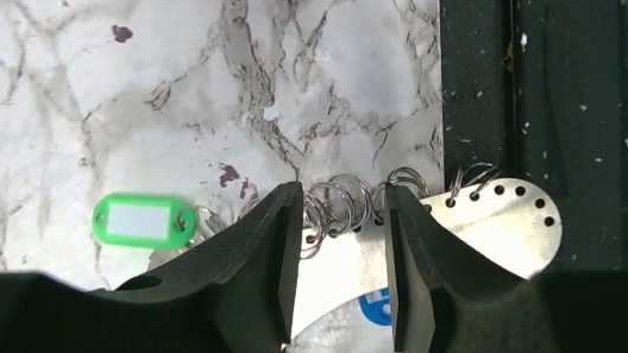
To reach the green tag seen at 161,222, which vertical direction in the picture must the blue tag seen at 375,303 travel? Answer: up
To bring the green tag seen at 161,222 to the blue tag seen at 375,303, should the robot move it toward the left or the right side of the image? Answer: right
